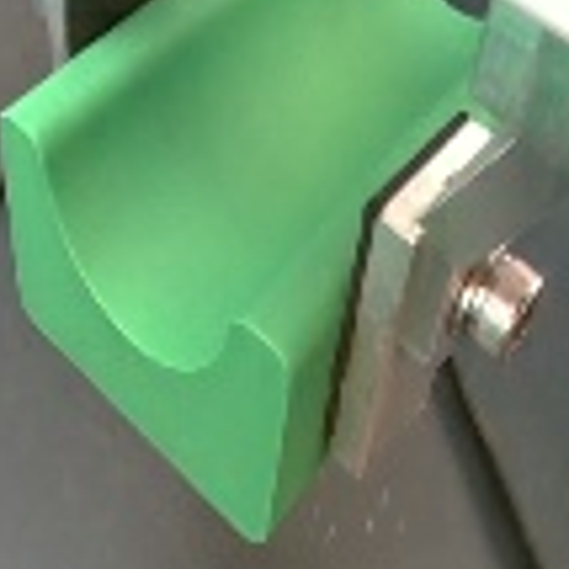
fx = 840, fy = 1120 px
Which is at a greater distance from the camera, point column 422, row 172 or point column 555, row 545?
Point column 555, row 545

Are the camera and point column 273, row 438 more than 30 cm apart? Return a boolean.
False

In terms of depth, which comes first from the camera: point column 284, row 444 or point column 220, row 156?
Point column 284, row 444

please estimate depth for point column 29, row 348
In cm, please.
27.9 cm

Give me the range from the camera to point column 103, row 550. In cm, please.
24.4 cm

